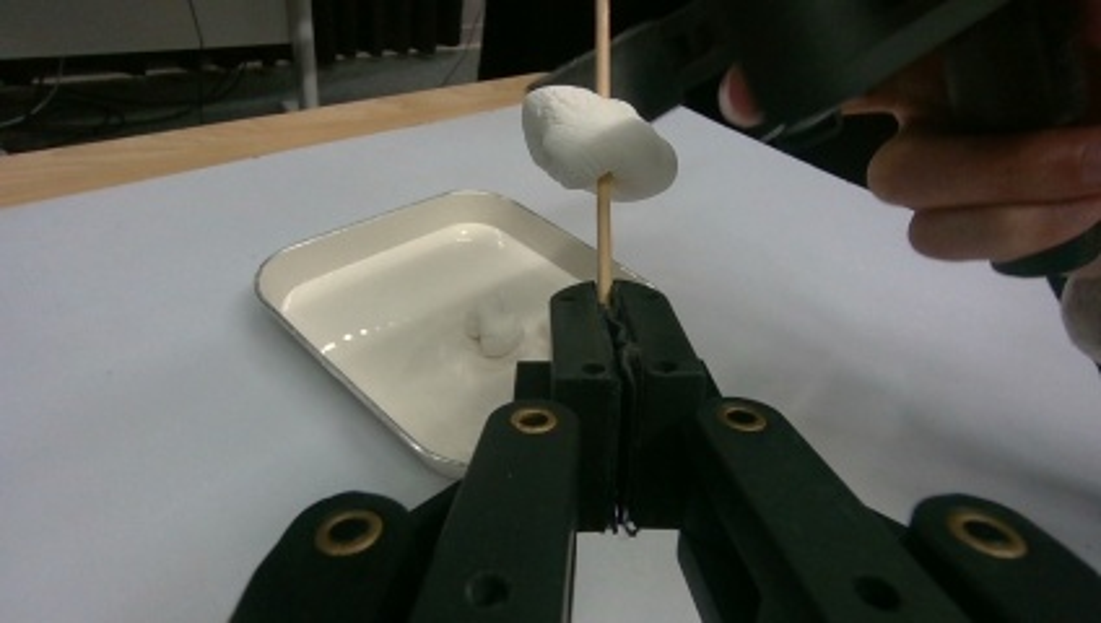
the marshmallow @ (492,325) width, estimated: 2.6 cm
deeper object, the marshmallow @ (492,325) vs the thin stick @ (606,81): the marshmallow
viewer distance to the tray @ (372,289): 27.3 cm
